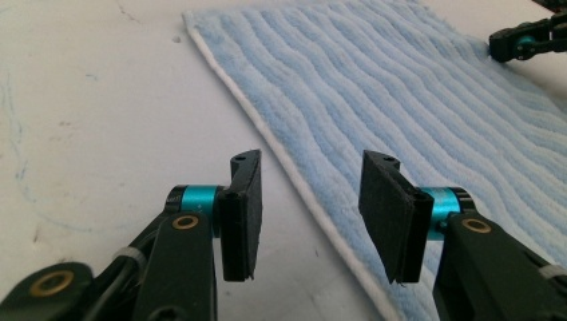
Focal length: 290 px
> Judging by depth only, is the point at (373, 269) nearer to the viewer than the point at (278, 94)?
yep
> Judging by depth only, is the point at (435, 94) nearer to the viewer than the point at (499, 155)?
nope
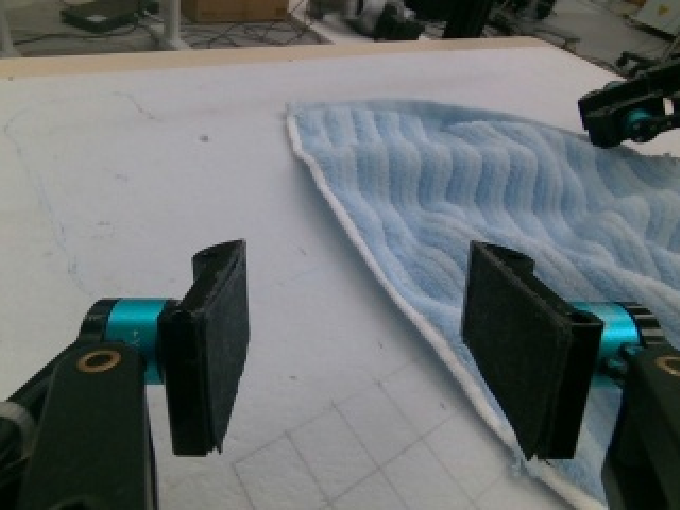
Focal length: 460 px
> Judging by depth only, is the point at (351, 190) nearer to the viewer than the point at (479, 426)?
nope
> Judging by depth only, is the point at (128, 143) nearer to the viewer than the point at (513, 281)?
nope
